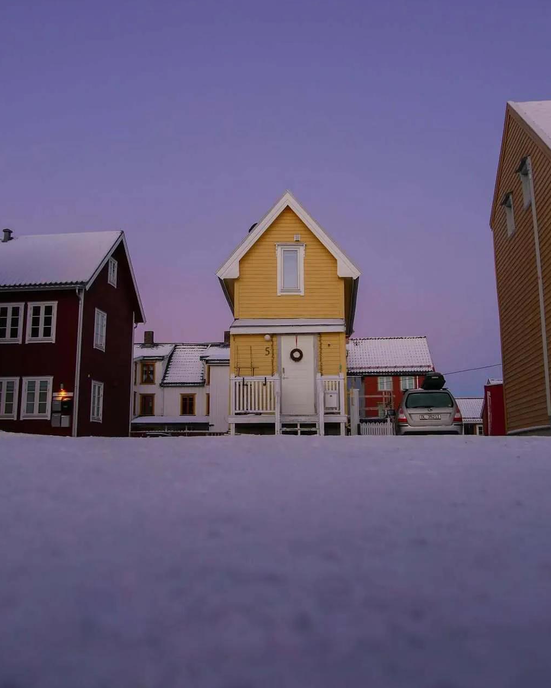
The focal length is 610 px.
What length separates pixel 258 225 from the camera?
1854 cm

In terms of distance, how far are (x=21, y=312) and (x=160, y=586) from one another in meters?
21.9

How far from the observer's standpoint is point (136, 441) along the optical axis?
501cm

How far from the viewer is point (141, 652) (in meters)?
1.49

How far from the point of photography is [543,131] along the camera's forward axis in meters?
13.1

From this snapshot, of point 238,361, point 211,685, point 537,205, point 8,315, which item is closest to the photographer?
point 211,685

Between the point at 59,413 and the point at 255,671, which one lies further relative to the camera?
the point at 59,413

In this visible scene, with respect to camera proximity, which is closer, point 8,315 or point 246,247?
point 246,247

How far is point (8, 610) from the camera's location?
170 centimetres

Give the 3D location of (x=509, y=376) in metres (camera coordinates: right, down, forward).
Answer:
(6.39, 0.89, 16.82)

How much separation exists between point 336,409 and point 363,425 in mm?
10071

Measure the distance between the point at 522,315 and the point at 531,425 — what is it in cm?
269

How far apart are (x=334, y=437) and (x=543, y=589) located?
10.4ft

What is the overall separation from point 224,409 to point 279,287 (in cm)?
2440

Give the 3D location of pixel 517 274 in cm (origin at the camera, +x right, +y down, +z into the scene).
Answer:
(612, -177, 1558)

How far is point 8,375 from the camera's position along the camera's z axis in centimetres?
2140

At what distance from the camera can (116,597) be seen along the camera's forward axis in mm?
1754

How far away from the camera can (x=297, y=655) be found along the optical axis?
147 cm

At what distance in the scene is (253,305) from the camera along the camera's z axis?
18410 millimetres

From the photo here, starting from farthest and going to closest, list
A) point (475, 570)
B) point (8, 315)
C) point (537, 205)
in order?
point (8, 315), point (537, 205), point (475, 570)

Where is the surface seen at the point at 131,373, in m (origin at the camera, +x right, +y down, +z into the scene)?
(-6.25, 1.30, 26.67)

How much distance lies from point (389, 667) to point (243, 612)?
0.42m

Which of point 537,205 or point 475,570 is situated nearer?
point 475,570
